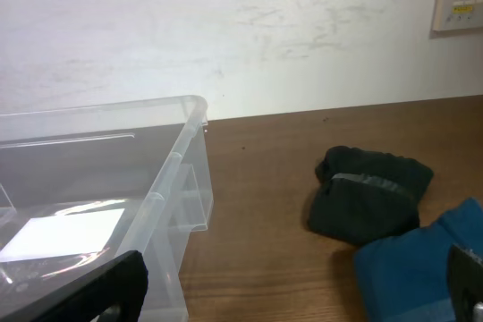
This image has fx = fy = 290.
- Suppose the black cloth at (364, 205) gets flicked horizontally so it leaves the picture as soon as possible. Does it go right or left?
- Right.
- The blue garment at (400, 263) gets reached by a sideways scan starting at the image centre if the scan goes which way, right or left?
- Right.
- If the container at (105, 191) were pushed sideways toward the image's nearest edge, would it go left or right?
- Left.
